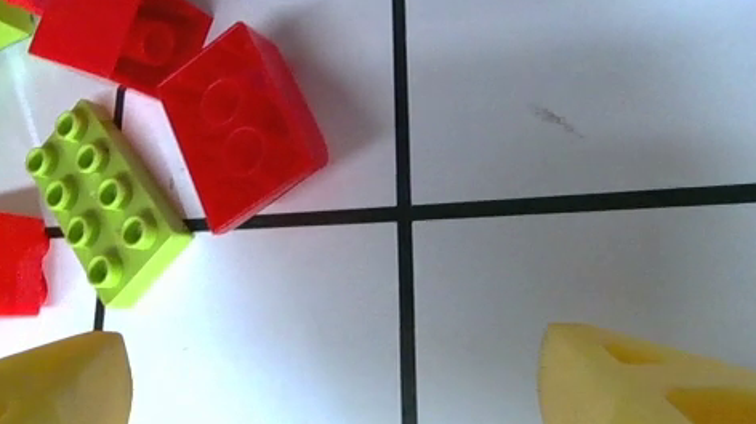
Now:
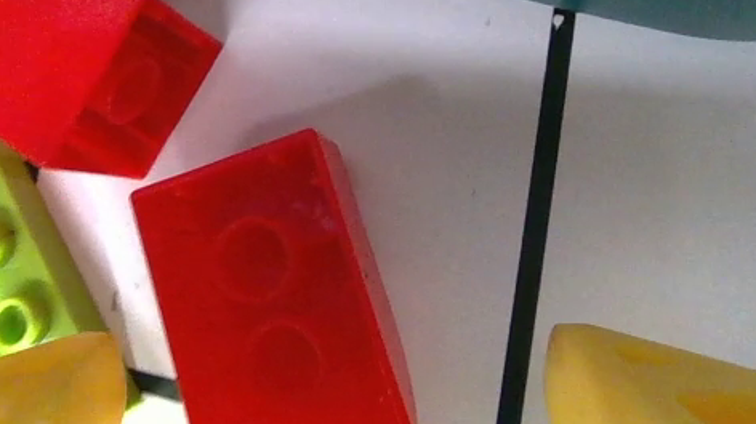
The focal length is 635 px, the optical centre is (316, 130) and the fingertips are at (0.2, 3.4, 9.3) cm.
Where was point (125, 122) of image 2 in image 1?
[158, 64]
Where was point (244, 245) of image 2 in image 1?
[217, 96]
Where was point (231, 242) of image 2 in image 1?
[210, 96]
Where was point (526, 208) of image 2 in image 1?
[392, 49]
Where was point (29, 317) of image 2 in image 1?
[118, 186]
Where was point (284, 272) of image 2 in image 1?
[238, 102]
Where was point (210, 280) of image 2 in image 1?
[202, 120]
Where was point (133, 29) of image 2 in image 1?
[145, 0]
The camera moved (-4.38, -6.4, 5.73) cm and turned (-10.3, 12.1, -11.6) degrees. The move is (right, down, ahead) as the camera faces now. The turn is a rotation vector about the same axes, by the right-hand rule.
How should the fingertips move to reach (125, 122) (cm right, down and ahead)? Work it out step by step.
Match in image 1: (158, 64)
Lens distortion: small
Corrected for the turn = (158, 64) rotated by (10.3, -12.1, 11.6) degrees = (27, -114)
Parallax in y = -114 - 122 = -236 px
Pixels from centre = -114 - 130 = -244 px
Depth = (focal length × move down - pixels from centre × move ahead) / parallax = (635 × (-6.4) - (-244) × 5.73) / (-236) = (-4064 - (-1398.12)) / (-236) = -2665.88 / (-236) = 11.3 cm
Right of the camera = (x - centre x) × depth / focal length = (125 - 316) × 11.3 / 635 = -3.4 cm
Down from the camera = (y - centre y) × depth / focal length = (122 - 130) × 11.3 / 635 = -0.1 cm
From the fingertips = (right, down, depth) - fingertips = (-3.4, -0.1, 11.3) - (0.2, 3.4, 9.3) = (-3.6, -3.5, 2.0) cm
If I closed now, would that point be between the fingertips? no
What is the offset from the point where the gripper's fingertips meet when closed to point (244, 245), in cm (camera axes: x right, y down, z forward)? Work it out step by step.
Match in image 1: (217, 96)
Lens distortion: small
Corrected for the turn = (217, 96) rotated by (10.3, -12.1, 11.6) degrees = (90, -62)
Parallax in y = -62 - 245 = -307 px
Pixels from centre = -62 - 130 = -192 px
Depth = (focal length × move down - pixels from centre × move ahead) / parallax = (635 × (-6.4) - (-192) × 5.73) / (-307) = (-4064 - (-1100.16)) / (-307) = -2963.84 / (-307) = 9.7 cm
Right of the camera = (x - centre x) × depth / focal length = (244 - 316) × 9.7 / 635 = -1.1 cm
Down from the camera = (y - centre y) × depth / focal length = (245 - 130) × 9.7 / 635 = 1.8 cm
From the fingertips = (right, down, depth) - fingertips = (-1.1, 1.8, 9.7) - (0.2, 3.4, 9.3) = (-1.3, -1.6, 0.4) cm
If I closed now, would that point be between the fingertips? maybe
